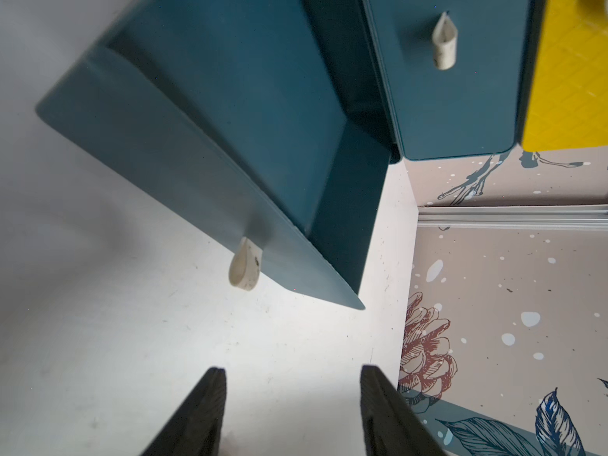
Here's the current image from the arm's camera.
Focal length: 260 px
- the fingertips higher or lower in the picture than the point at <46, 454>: higher
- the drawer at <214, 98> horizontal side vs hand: left
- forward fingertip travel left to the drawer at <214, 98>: 4.2 in
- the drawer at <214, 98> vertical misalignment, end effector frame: up 3.2 in
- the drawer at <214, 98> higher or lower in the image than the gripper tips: higher
